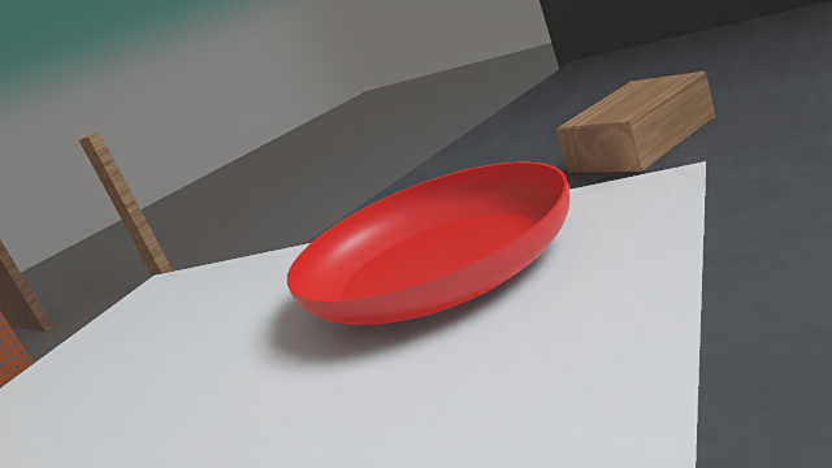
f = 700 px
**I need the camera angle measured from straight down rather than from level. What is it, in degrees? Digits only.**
71

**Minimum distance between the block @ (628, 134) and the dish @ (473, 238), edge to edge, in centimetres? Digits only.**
3.0

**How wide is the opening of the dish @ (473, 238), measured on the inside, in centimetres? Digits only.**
11.0

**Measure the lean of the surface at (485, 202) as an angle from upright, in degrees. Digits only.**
56

